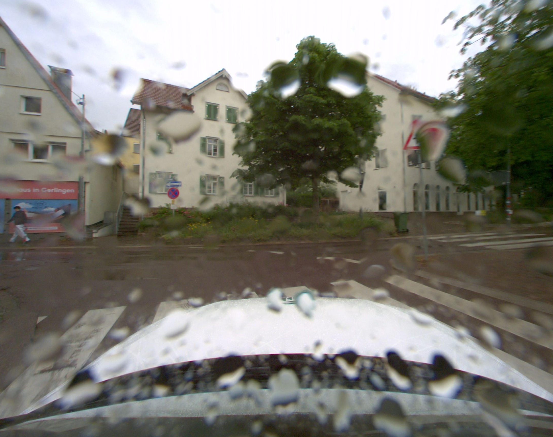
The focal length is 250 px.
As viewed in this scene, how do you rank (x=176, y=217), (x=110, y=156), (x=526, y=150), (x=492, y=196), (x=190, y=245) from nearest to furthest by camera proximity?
(x=526, y=150), (x=190, y=245), (x=176, y=217), (x=110, y=156), (x=492, y=196)

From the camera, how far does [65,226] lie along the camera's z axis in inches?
577

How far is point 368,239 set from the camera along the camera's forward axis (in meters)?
10.9

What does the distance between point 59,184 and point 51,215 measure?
67.7 inches

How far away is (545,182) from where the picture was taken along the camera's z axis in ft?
67.0

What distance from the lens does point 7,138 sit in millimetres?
13739

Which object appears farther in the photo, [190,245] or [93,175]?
[93,175]

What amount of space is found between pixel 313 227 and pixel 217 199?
841cm

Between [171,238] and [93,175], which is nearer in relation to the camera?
[171,238]

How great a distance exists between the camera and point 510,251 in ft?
21.5

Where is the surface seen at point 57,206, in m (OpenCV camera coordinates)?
(-12.25, -0.72, 14.53)

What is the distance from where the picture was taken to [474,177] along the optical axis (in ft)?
53.4

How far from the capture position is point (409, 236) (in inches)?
446

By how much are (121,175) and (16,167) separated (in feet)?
37.6

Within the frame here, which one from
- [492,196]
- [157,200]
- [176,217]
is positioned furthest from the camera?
[492,196]

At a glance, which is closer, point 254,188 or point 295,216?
point 295,216

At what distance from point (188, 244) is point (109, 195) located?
12773 millimetres

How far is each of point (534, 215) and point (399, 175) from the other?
8.61 meters

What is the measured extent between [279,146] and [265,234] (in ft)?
12.9

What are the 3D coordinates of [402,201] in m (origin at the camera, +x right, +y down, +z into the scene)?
(10.35, -1.40, 19.79)

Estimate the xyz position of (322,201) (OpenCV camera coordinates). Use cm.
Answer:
(475, -174, 2523)

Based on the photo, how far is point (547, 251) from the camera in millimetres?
6370

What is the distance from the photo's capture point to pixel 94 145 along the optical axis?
14797 millimetres
